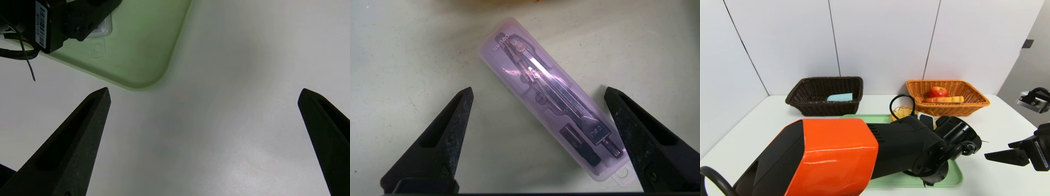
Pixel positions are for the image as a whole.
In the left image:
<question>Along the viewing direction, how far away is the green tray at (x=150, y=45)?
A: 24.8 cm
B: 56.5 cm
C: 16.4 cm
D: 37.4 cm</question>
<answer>A</answer>
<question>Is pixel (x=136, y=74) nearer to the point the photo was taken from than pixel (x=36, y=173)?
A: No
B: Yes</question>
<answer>A</answer>
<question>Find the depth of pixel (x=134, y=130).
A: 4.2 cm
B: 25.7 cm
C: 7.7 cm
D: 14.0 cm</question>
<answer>B</answer>
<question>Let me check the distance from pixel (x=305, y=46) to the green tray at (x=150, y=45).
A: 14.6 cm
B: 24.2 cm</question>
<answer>A</answer>
